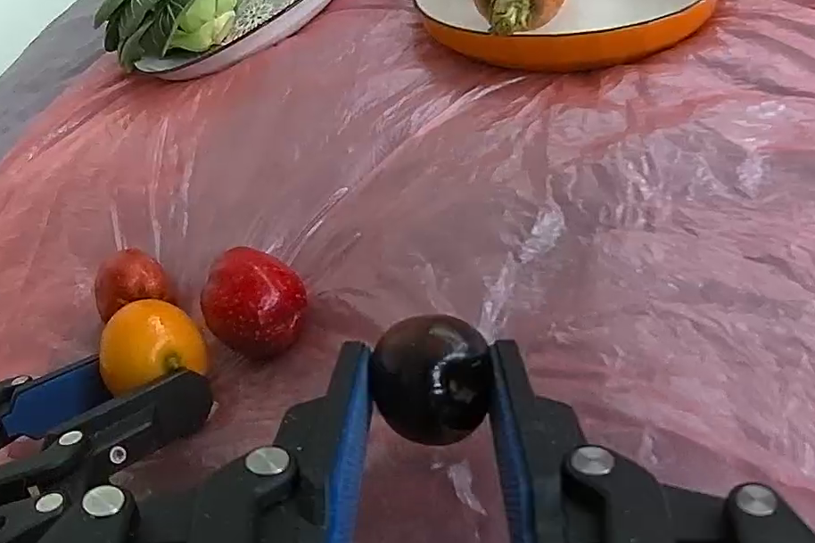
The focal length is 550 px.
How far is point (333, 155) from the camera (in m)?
0.22
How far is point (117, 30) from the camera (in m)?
0.33
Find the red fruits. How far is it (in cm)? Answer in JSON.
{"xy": [132, 282], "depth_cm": 18.5}
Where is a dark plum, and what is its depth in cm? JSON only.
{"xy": [432, 390], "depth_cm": 10.9}
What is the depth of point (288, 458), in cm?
7.7
